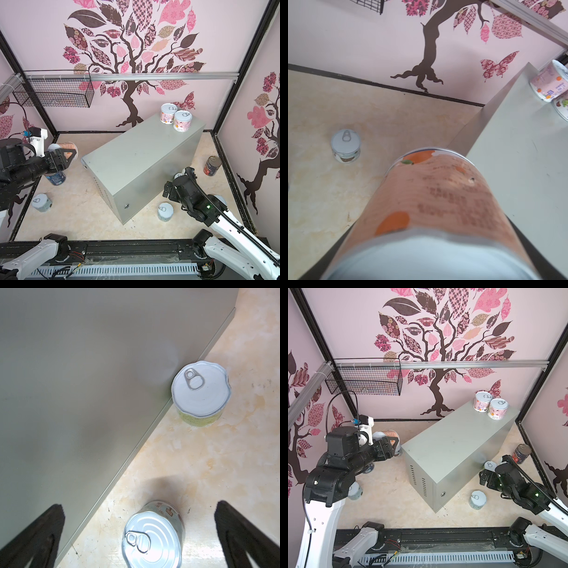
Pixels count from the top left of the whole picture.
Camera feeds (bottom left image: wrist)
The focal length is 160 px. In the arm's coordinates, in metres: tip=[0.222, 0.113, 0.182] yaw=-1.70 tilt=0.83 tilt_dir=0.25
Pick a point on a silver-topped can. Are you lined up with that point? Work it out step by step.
Silver-topped can: pixel (153, 535)
Going straight down, the gripper lands at: (177, 485)
Error right in the picture: about -0.025 m
Error up in the picture: about -0.049 m
Picture right, in the arm's axes = (cos(yaw), sin(yaw)) = (cos(-1.70), sin(-1.70)) = (-0.129, -0.992)
Picture up, in the arm's axes = (-sin(yaw), cos(yaw)) = (0.992, -0.129)
Move = error right * picture right + error up * picture up = -0.025 * (-0.129, -0.992) + (-0.049) * (0.992, -0.129) = (-0.045, 0.031) m
New position = tip + move = (0.222, 0.113) + (-0.045, 0.031) = (0.177, 0.144) m
Distance to move = sqrt((-0.045)^2 + 0.031^2) = 0.055 m
Lined up (within 0.02 m)? 0.055 >= 0.02, so no
